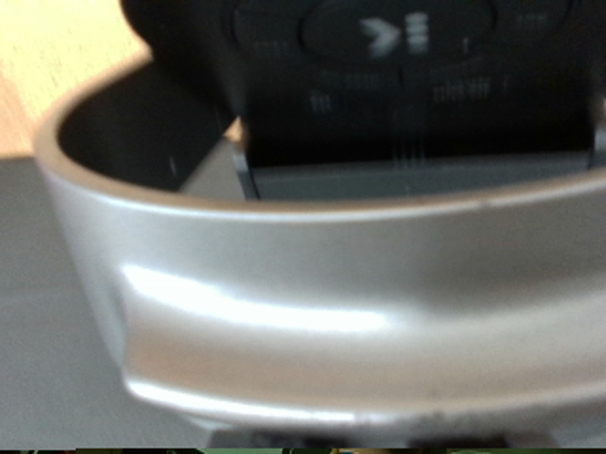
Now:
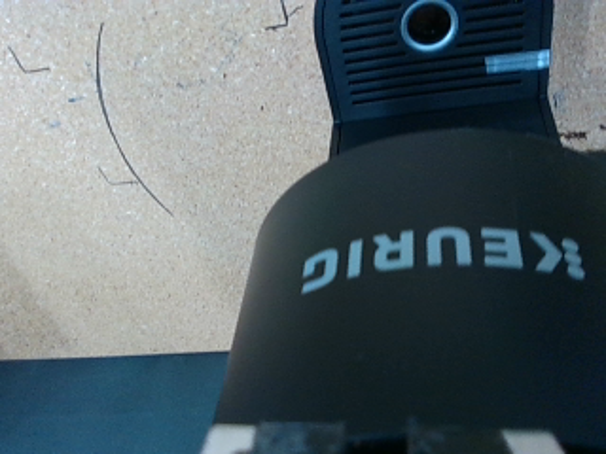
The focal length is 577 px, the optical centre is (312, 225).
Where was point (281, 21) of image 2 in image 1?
out of view
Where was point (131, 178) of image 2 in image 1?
out of view
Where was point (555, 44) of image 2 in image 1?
out of view
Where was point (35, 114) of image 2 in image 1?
out of view
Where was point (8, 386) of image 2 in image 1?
out of view
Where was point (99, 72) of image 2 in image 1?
out of view
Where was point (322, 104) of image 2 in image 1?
out of view
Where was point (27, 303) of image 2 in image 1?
out of view
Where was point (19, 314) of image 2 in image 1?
out of view
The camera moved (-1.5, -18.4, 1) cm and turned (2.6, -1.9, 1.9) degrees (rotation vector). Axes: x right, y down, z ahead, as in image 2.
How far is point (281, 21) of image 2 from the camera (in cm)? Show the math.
Match in image 1: out of view, so can't triangulate
Depth ≈ 33.5 cm
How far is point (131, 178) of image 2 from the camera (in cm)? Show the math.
Match in image 1: out of view, so can't triangulate
Depth ≈ 43.9 cm
